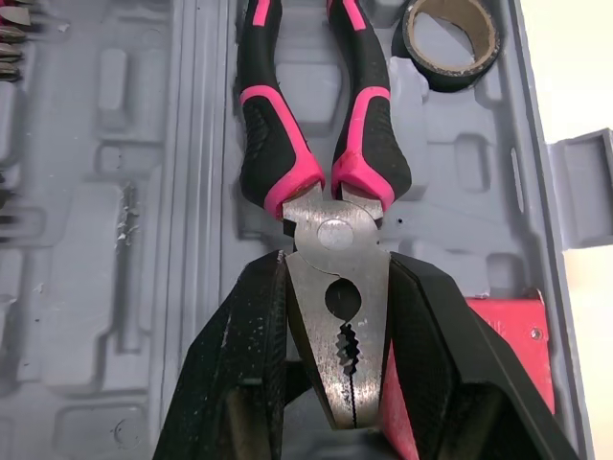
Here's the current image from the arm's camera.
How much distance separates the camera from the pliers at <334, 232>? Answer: 0.097 m.
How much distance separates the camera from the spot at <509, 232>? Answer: 0.138 m.
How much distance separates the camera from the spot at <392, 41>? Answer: 0.150 m.
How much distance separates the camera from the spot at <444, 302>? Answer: 0.069 m.
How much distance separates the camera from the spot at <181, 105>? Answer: 0.137 m.
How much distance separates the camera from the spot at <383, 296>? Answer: 0.089 m.
